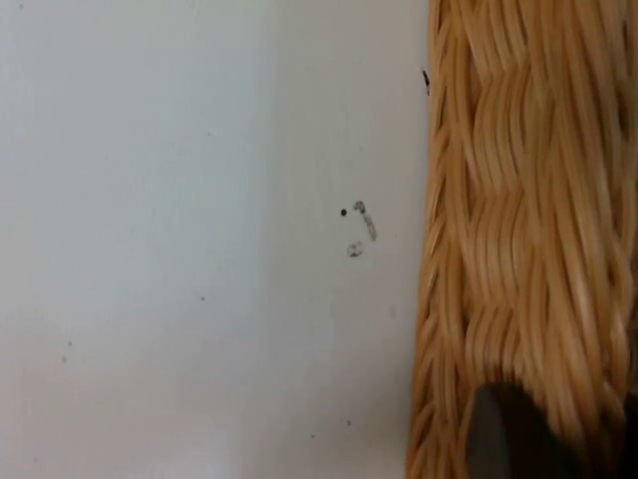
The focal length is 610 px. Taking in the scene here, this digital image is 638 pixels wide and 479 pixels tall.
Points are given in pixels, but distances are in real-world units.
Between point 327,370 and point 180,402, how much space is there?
3.4 centimetres

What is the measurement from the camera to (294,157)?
14.6 cm

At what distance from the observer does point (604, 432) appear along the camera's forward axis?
98 mm

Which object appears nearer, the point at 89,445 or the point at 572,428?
the point at 572,428

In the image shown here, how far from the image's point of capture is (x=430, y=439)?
13.0 cm

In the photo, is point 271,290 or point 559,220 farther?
point 271,290

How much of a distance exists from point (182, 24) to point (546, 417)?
10.7 cm

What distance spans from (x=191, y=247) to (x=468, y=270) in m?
0.059

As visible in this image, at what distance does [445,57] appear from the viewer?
5.18 inches

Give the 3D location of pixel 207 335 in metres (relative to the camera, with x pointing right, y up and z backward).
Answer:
(-0.025, -0.019, -0.136)

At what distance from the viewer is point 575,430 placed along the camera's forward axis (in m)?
0.097

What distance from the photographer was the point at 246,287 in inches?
5.54

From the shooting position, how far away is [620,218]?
0.101m

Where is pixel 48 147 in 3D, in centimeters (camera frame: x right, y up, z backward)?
(-5.3, 2.0, -12.0)

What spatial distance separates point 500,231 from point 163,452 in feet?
0.269

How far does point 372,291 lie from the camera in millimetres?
145

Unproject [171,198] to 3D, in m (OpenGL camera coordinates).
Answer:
(-0.033, 0.011, -0.132)

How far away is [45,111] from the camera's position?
0.119 meters

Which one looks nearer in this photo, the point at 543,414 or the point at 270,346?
the point at 543,414

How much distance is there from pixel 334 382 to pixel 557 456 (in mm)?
65

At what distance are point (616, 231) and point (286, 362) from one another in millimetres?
76
